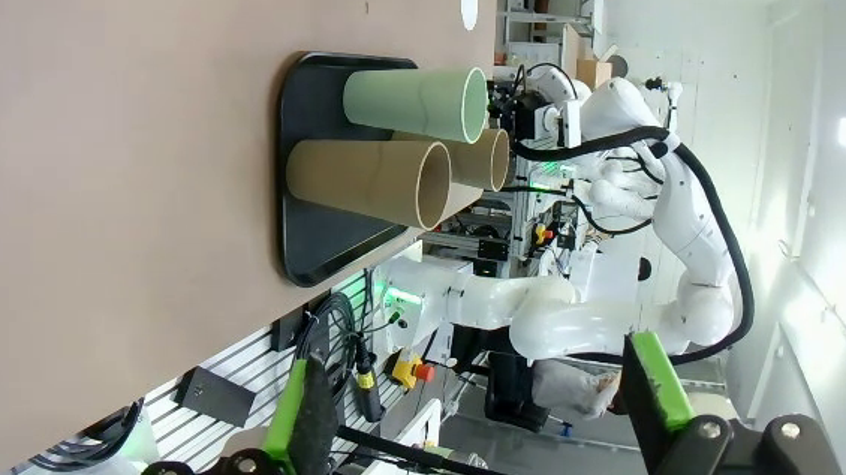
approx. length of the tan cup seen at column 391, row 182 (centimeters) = 17
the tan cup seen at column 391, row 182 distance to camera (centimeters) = 50
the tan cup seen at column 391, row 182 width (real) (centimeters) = 7
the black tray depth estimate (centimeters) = 64
